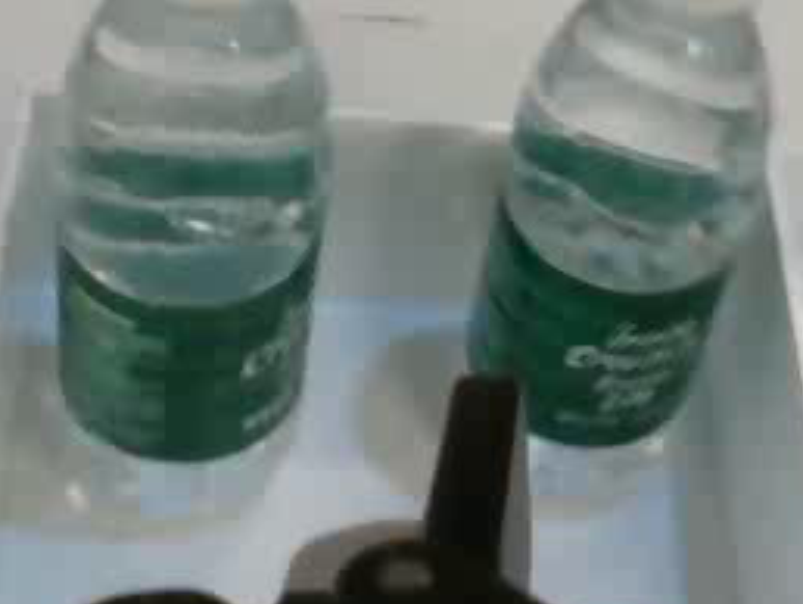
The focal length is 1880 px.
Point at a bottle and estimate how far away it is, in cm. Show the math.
Position in the image: (197, 151)
Endpoints: (60, 183), (325, 183)
Size in pixels = 325 - 60 = 265 px
Physical size ≈ 5.6 cm
Depth = focal length * physical size / size in pixels = 1880 * 5.6 / 265 = 39.7 cm
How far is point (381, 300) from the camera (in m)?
0.538
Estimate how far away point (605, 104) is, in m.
0.411
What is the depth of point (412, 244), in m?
0.521
